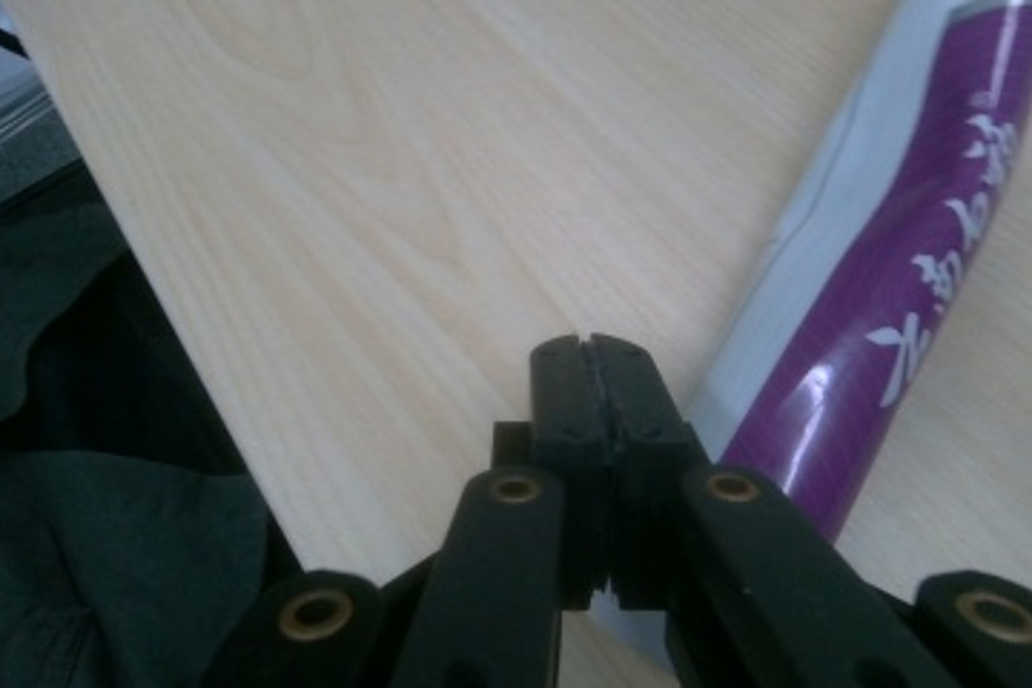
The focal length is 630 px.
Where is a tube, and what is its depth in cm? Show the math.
Position in the image: (910, 288)
Edge pixels: (794, 198), (961, 280)
Size in pixels = sqrt((961 - 794)^2 + (280 - 198)^2) = 186 px
Real size ≈ 3.6 cm
Depth = focal length * real size / size in pixels = 630 * 3.6 / 186 = 12.2 cm
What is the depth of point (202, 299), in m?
0.15
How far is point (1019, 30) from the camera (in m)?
0.13
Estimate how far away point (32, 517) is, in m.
0.23
